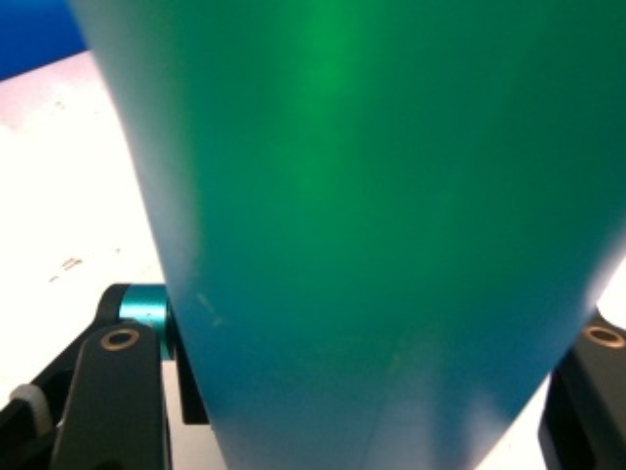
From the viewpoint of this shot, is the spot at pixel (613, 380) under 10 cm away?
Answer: yep
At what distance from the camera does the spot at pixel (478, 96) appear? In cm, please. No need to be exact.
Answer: The distance between the lens and the spot at pixel (478, 96) is 4 cm.
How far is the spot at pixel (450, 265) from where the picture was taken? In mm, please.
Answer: The depth of the spot at pixel (450, 265) is 47 mm.
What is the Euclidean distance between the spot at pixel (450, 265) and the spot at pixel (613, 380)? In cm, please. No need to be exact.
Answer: The straight-line distance between the spot at pixel (450, 265) and the spot at pixel (613, 380) is 4 cm.
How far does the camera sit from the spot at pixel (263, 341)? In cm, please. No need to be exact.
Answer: Looking through the camera, the spot at pixel (263, 341) is about 6 cm away.
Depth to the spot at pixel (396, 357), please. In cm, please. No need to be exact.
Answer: Relative to the camera, the spot at pixel (396, 357) sits at a depth of 6 cm.
